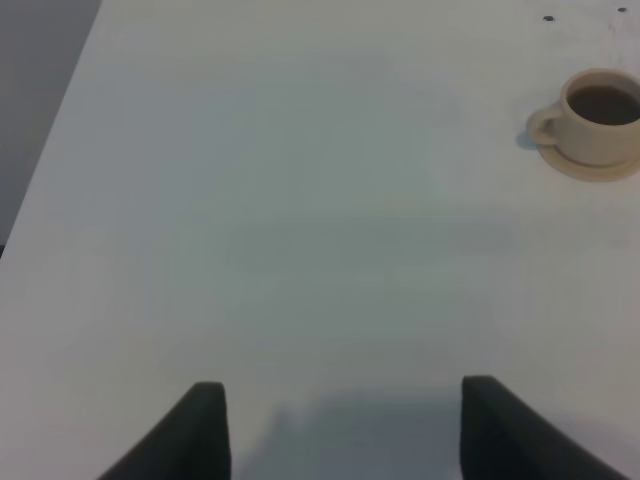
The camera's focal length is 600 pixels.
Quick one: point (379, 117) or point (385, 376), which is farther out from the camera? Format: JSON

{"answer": "point (379, 117)"}

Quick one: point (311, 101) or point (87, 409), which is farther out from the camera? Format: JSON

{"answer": "point (311, 101)"}

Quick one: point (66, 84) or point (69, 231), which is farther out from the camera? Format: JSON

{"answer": "point (66, 84)"}

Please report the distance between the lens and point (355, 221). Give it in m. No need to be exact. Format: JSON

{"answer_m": 0.37}

